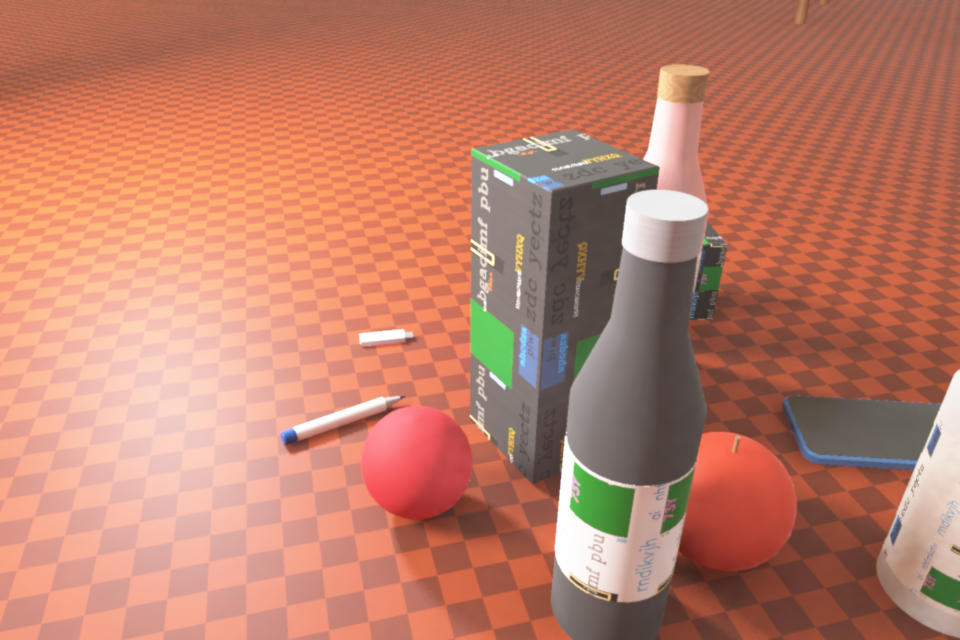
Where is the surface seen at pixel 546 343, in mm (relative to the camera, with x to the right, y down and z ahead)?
(38, 13, 428)

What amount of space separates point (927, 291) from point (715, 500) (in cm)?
45.6

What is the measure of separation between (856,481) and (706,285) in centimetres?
21.0

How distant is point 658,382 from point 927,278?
567 millimetres

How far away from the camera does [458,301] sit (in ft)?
2.241

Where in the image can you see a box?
[542, 282]

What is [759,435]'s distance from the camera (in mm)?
527

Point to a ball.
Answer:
[416,462]

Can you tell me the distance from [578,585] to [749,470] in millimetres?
111

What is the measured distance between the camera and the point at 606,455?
1.041 ft

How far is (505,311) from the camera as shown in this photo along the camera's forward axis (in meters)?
0.451

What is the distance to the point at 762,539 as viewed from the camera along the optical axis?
1.276 feet

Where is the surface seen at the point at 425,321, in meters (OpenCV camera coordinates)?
(-0.047, 0.001, 0.653)

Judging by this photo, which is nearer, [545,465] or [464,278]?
[545,465]

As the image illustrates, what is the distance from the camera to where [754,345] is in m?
0.626

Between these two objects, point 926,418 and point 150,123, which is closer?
point 926,418

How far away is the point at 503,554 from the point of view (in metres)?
0.434

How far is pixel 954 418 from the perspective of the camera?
35.6 cm

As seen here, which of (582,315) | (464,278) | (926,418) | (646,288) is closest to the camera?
(646,288)
